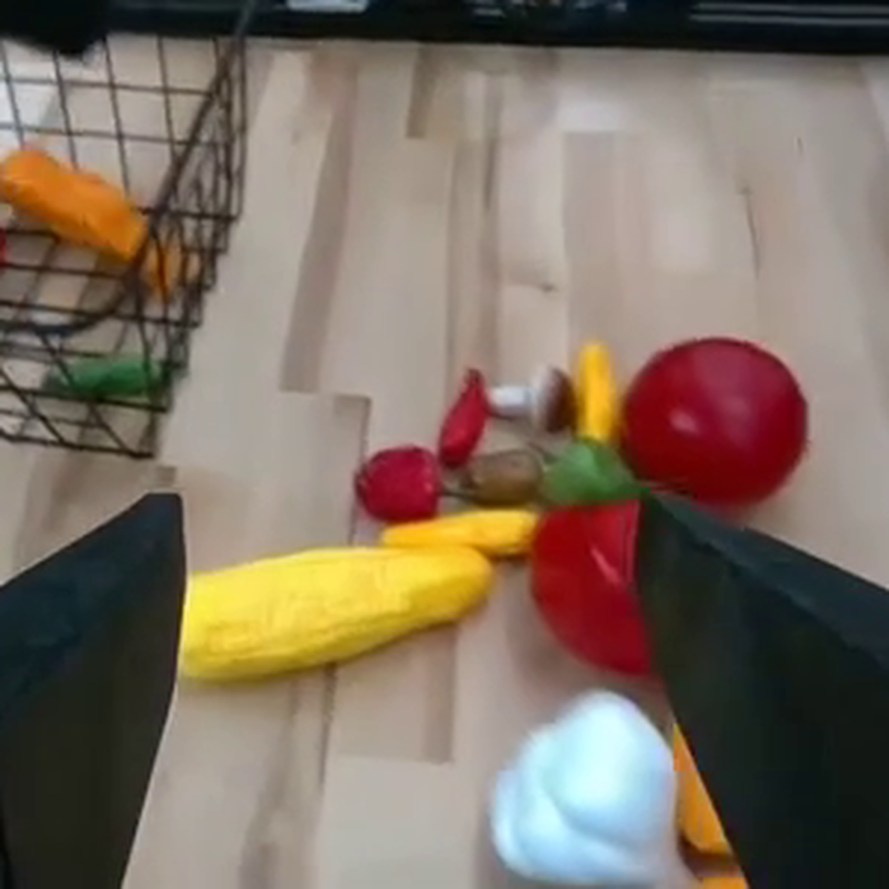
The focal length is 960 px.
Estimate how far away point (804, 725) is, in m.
0.07
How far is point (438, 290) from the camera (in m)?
0.47
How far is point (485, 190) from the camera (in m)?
0.51
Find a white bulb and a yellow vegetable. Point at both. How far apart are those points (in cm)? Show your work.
White bulb: pixel (586, 787), depth ≈ 27.1 cm
Yellow vegetable: pixel (326, 609), depth ≈ 33.2 cm
Offset in the image plane ≈ 8.2 cm
Depth offset = 33.2 − 27.1 = 6.1 cm
Distance = √(offset in the image plane² + depth offset²) = √(8.2² + 6.1²) = 10.2 cm
